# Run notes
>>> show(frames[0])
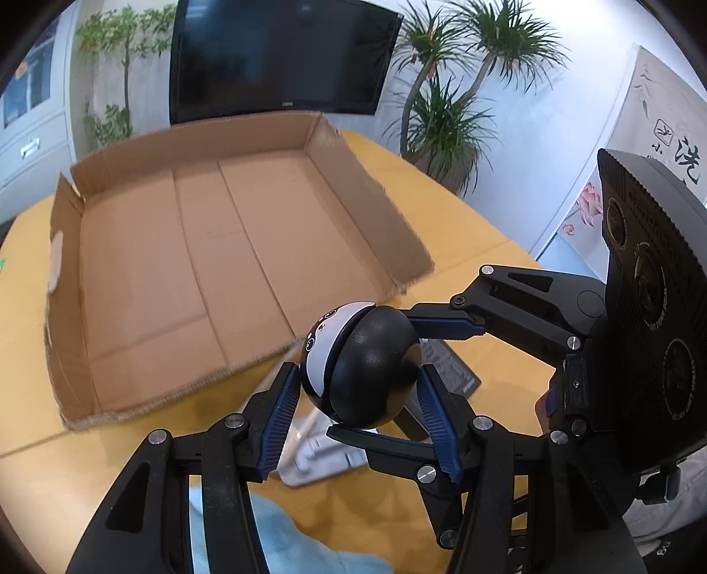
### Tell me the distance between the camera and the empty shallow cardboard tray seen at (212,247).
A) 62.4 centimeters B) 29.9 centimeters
B) 29.9 centimeters

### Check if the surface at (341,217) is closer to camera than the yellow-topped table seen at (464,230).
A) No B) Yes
B) Yes

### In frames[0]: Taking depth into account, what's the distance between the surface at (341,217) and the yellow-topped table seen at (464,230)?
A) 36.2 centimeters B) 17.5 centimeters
A) 36.2 centimeters

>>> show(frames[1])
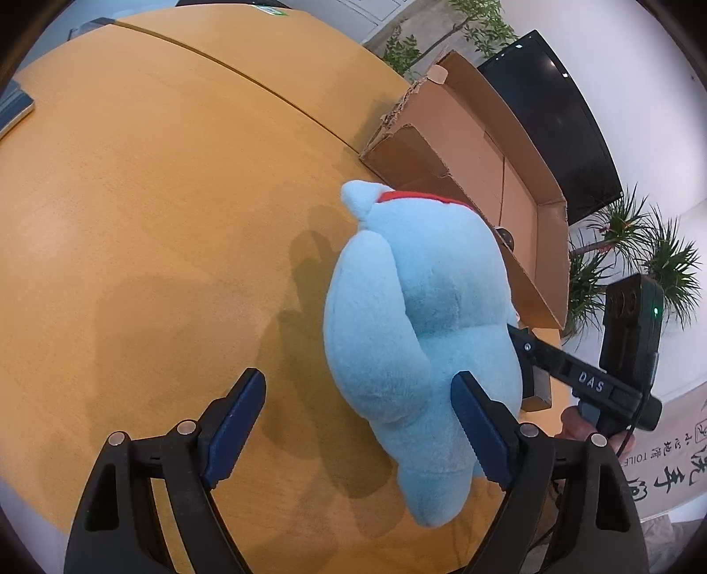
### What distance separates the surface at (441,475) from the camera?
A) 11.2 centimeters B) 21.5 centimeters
A) 11.2 centimeters

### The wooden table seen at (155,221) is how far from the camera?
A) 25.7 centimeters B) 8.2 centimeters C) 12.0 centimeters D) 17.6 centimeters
C) 12.0 centimeters

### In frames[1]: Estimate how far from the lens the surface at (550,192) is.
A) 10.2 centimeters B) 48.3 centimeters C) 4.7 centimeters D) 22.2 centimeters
B) 48.3 centimeters

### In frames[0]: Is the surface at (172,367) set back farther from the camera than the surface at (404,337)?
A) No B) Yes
B) Yes

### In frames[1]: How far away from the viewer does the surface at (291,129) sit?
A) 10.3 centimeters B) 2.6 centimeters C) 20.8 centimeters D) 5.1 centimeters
C) 20.8 centimeters

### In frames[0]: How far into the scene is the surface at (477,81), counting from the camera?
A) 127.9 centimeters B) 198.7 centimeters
A) 127.9 centimeters

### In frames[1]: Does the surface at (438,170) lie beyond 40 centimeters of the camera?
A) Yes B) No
B) No

